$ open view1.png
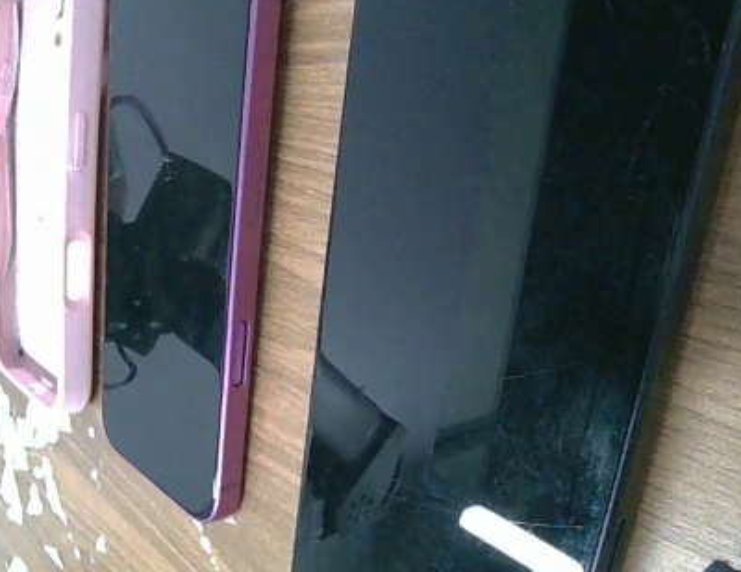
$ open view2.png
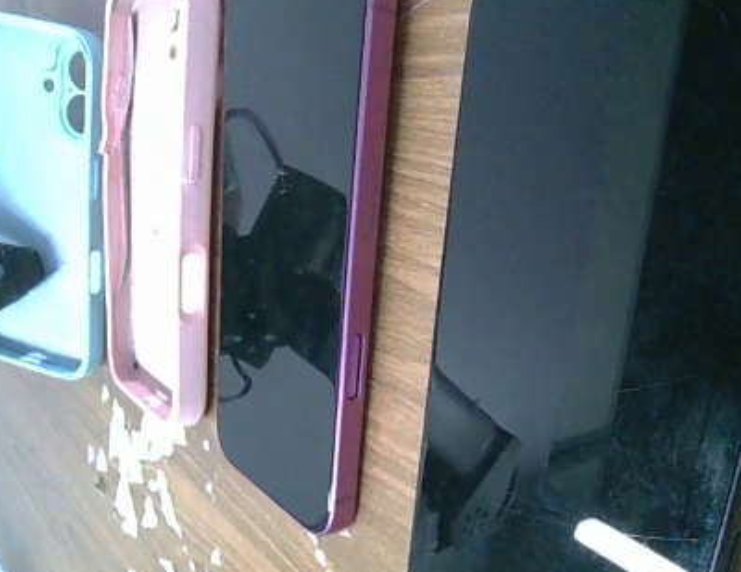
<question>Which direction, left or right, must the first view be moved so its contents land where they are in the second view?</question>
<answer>Right</answer>
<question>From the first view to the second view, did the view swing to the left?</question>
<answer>Yes</answer>
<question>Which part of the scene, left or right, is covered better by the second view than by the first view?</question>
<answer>Left</answer>
